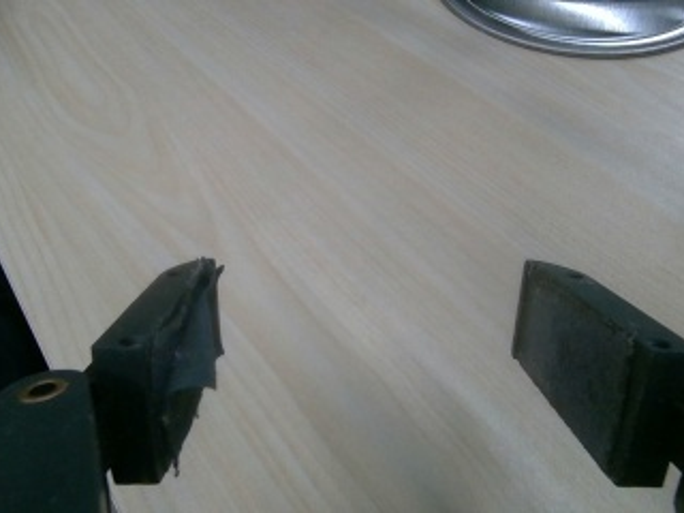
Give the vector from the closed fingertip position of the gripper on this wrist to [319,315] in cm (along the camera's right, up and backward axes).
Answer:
(-1.2, -1.2, -3.4)

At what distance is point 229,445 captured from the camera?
126 millimetres

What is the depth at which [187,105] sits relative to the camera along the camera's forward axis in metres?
0.203

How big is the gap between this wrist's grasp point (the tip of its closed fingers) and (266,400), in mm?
48

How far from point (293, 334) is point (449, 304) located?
50 millimetres

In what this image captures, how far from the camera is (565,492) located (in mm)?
120

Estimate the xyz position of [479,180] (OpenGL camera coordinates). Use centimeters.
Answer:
(5.2, 2.8, -17.6)

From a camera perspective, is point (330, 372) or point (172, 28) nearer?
point (330, 372)

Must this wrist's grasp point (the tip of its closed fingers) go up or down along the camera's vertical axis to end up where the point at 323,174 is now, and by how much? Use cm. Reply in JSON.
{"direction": "up", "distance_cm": 3.8}

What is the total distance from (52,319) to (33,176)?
0.230ft

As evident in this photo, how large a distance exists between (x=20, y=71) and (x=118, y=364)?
0.227 meters

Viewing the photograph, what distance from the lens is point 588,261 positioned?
0.514ft

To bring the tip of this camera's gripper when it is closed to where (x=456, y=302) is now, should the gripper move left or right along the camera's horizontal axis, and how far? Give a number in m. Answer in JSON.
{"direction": "right", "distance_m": 0.032}

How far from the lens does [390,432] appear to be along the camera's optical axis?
0.128m

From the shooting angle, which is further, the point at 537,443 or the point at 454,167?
the point at 454,167

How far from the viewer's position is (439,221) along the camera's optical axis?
16.6 centimetres

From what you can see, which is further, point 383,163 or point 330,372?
point 383,163

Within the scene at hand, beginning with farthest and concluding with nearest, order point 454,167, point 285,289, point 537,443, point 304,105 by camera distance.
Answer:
point 304,105 → point 454,167 → point 285,289 → point 537,443

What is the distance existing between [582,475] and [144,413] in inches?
4.40

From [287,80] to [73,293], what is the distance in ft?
0.420

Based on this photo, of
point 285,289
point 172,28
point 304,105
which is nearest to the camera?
point 285,289

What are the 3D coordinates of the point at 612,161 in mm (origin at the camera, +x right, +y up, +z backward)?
(103, 36, -181)

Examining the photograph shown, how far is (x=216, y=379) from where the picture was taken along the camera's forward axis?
0.135 metres

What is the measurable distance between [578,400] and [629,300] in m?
0.086

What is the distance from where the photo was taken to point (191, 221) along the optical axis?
0.168 meters

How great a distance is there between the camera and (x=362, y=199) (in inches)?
6.77

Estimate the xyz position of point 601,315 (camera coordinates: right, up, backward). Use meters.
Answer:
(0.041, -0.009, -0.075)
